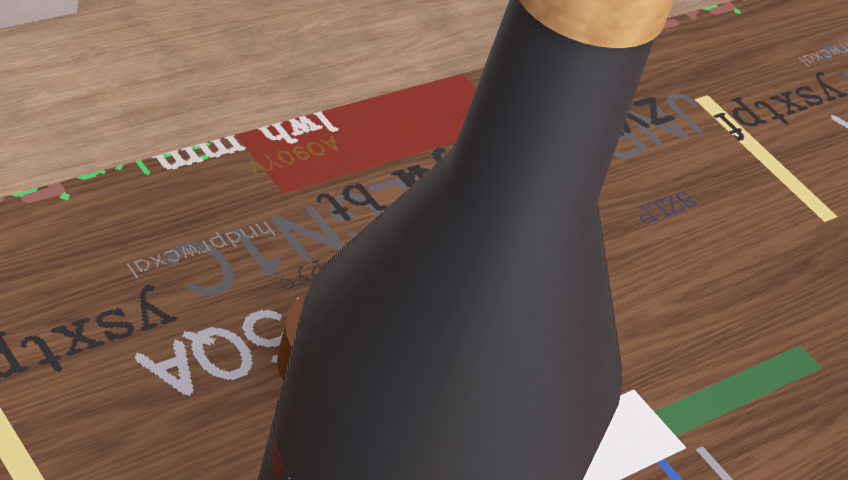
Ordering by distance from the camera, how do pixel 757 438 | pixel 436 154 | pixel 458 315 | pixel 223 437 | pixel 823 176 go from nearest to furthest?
pixel 458 315
pixel 223 437
pixel 757 438
pixel 436 154
pixel 823 176

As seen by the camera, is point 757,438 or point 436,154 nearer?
point 757,438

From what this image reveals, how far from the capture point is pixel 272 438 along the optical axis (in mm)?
390

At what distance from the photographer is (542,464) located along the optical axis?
0.349m

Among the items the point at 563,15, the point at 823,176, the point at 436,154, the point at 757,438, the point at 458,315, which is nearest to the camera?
the point at 563,15

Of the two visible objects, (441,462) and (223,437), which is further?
(223,437)

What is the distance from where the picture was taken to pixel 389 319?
340 mm

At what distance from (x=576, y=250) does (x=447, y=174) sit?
1.21 inches

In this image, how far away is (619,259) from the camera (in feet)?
2.263

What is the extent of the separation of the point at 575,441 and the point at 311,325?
0.209 ft

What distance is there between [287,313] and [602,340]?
0.287 metres

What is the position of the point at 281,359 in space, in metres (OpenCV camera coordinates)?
(-0.053, 0.044, 0.597)

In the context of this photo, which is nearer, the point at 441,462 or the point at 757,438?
the point at 441,462

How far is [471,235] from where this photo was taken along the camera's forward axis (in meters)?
0.328

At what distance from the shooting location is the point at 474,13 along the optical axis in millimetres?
2184

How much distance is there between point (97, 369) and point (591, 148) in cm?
31.4

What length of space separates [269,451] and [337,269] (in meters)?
0.058

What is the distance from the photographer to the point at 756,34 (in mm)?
841

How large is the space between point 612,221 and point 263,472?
33.7 centimetres

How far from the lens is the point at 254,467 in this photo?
567mm

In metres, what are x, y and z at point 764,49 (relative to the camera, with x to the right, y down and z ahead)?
(0.175, -0.098, 0.833)

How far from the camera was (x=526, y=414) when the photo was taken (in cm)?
34.2

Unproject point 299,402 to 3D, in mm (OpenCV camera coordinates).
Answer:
(-28, 37, 365)
